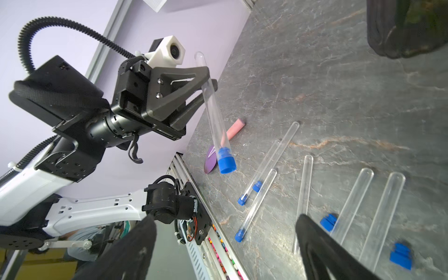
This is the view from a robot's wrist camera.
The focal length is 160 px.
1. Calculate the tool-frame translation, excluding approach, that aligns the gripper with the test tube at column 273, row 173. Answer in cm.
right: 9.7 cm / down: 12.2 cm
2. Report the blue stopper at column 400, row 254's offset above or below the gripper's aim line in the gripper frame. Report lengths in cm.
down: 9.9 cm
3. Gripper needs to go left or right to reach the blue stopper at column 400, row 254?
right
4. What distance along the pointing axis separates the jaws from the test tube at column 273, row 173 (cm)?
about 19.7 cm
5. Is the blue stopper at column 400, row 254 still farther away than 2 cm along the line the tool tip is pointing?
yep
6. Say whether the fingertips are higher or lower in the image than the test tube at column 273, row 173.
lower
